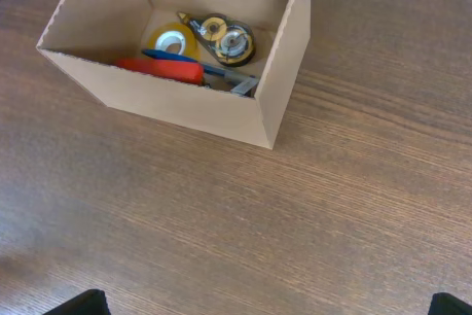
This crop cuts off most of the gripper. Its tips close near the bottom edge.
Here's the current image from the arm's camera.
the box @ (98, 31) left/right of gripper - Left.
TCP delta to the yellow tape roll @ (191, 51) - 0.086 metres to the left; 0.052 metres up; 0.313 metres forward.
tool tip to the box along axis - 0.280 metres.
